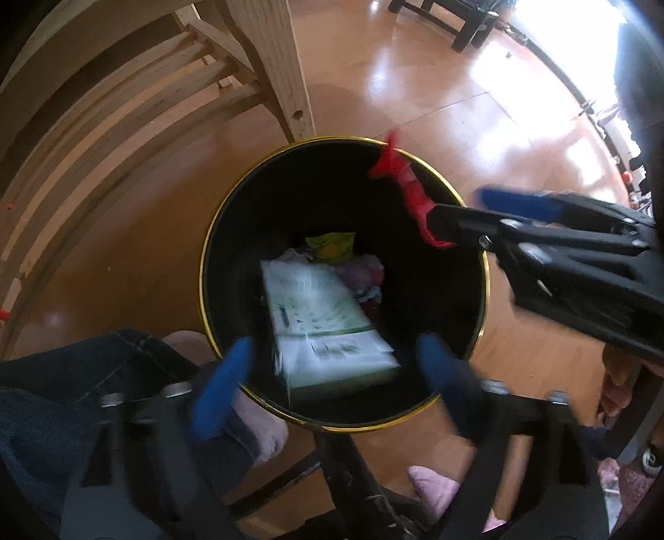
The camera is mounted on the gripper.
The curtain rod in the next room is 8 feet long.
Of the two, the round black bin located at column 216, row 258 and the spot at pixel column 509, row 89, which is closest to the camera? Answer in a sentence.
The nearer one is the round black bin located at column 216, row 258.

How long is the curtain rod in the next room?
8 feet

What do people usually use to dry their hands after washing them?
A towel

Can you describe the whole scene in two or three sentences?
A round black bin with a gold-coloured rim stands on a shiny brownish floor, with some rubbish inside it. A dark gripper holds a crumpled red item over the bin. Wooden slatted furniture is at the upper left, and part of a person in dark jeans is at the lower left.

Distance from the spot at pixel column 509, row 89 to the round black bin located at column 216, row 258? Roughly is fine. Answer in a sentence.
I get 137 cm.

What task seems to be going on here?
A crumpled red item is being dropped into a bin.

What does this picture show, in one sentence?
It shows a view from above of a gripper holding a small red item over a black bin that has some rubbish in it.

